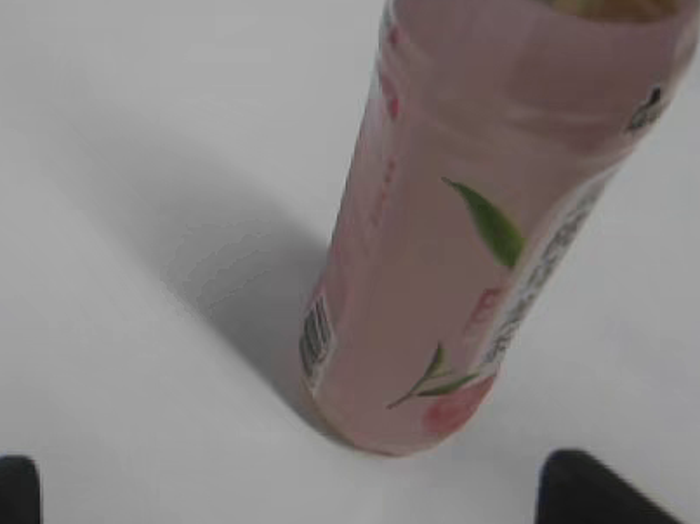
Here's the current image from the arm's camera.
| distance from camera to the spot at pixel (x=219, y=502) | 26.6 cm |
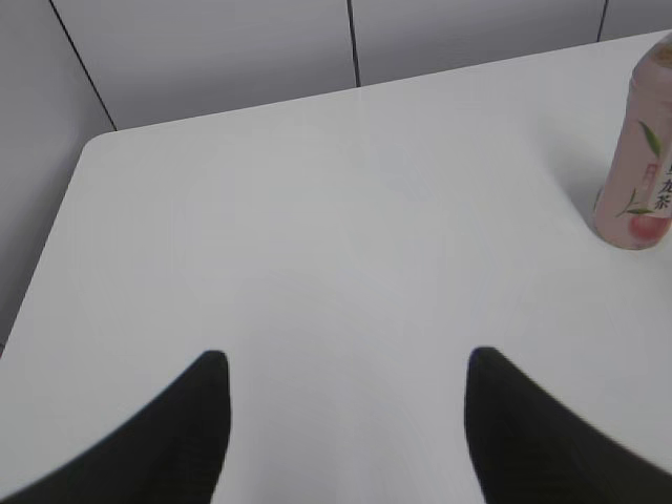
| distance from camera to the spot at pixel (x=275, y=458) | 37.6 cm |
